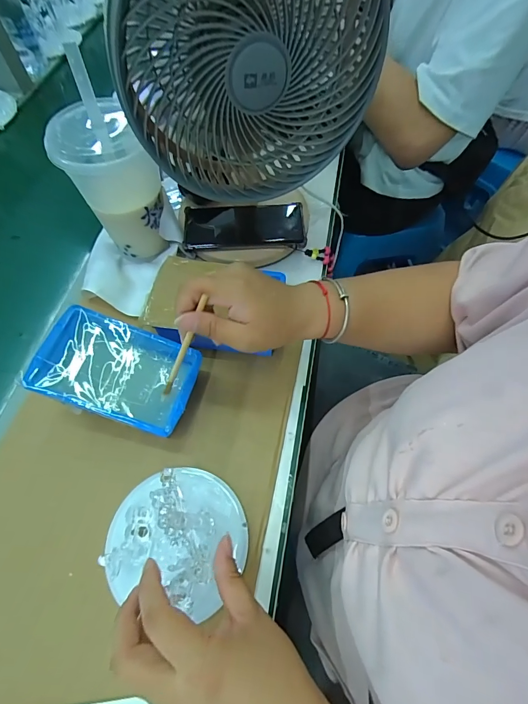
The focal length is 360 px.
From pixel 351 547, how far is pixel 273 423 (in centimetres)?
15.4

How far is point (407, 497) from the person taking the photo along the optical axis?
0.758 feet

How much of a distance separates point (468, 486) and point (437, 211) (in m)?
0.839

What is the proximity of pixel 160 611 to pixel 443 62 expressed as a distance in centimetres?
64.2

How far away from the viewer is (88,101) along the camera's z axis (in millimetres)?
365

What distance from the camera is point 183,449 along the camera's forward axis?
1.268ft

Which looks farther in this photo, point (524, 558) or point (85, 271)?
point (85, 271)

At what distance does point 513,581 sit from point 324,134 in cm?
37.5

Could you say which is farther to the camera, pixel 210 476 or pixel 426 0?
pixel 426 0

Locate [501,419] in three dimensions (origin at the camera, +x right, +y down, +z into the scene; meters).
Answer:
(0.137, 0.039, 0.208)

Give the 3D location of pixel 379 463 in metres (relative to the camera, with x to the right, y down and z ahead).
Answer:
(0.089, 0.085, 0.275)

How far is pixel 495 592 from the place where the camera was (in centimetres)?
17.1

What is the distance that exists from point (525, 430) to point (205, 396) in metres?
0.299

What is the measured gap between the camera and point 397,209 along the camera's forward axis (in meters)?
0.779

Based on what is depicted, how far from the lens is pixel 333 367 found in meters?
0.495

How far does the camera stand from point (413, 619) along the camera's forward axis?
7.68 inches

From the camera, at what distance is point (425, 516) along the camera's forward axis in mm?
216

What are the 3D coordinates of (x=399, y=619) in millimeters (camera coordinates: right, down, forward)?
(76, 151, 203)

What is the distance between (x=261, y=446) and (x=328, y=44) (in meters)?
0.369

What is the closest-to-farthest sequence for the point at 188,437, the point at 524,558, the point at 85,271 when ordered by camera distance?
the point at 524,558 → the point at 188,437 → the point at 85,271

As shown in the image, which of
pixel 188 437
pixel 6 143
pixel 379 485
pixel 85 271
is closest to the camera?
pixel 379 485

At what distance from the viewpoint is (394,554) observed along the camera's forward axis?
22.3 centimetres

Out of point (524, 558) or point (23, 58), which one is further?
point (23, 58)
